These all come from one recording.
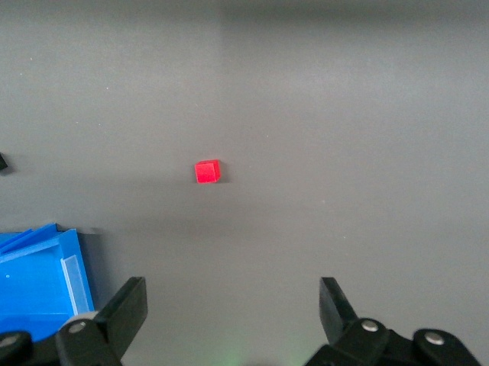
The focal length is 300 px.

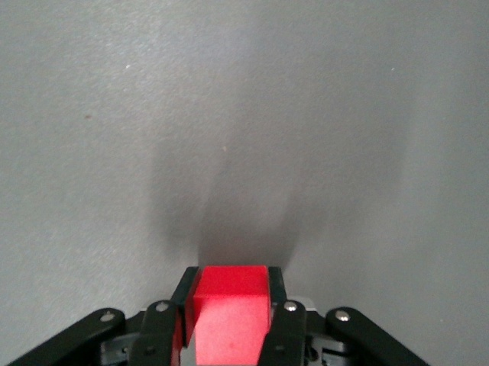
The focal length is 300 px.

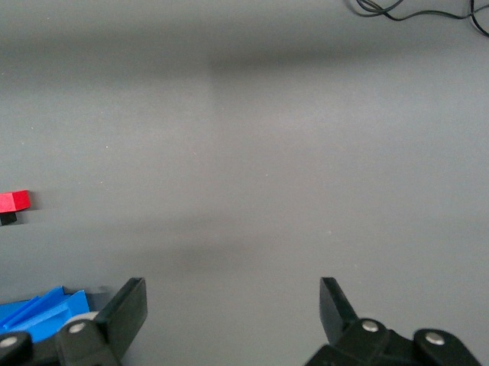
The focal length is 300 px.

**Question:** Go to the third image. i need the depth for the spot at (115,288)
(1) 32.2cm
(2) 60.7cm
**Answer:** 2

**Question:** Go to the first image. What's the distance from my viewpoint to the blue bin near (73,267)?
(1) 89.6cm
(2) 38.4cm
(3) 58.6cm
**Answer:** 3

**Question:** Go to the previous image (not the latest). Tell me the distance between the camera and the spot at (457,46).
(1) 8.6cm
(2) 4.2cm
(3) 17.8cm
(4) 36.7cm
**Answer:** 3

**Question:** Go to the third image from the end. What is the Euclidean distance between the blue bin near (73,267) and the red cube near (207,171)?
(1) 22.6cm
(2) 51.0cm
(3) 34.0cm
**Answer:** 3

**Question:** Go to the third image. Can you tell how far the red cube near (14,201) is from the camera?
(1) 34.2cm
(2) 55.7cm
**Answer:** 2

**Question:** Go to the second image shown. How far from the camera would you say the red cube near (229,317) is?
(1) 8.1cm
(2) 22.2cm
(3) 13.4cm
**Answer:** 3

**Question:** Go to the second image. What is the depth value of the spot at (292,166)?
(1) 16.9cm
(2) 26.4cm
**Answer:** 1

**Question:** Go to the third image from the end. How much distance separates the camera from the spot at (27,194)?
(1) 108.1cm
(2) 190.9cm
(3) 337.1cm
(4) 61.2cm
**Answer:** 4

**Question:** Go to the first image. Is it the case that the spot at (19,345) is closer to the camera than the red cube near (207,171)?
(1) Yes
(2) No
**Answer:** 1

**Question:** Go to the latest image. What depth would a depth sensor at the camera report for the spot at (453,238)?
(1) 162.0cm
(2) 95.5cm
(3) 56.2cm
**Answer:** 3

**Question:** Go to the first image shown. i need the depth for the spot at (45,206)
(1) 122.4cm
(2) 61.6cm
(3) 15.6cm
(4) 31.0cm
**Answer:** 2

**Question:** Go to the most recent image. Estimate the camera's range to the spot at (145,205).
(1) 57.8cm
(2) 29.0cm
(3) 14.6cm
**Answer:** 1

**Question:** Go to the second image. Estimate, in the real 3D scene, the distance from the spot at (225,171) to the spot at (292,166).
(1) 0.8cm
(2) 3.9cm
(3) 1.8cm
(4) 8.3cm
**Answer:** 2

